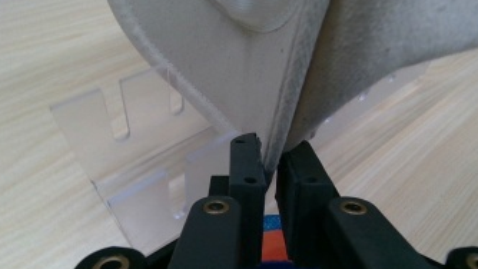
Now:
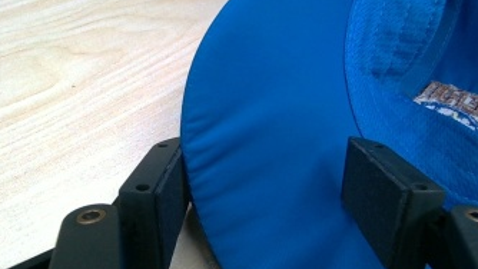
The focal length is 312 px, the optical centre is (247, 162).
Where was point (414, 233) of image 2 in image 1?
on the gripper
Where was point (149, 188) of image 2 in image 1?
on the gripper
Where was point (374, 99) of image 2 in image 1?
out of view
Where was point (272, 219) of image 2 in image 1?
out of view
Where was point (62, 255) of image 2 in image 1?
on the gripper
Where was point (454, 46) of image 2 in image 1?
out of view
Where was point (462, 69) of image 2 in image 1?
out of view
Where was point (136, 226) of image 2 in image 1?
on the gripper
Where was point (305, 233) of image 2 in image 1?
out of view
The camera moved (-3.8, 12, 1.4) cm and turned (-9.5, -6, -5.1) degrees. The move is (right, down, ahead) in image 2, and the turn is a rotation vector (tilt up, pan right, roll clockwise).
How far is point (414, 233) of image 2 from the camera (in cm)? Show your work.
In image 1: it moves with the camera, so can't triangulate
Estimated depth ~ 7.0 cm
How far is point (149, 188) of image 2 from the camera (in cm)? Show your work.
In image 1: it moves with the camera, so can't triangulate
Estimated depth ~ 7.2 cm
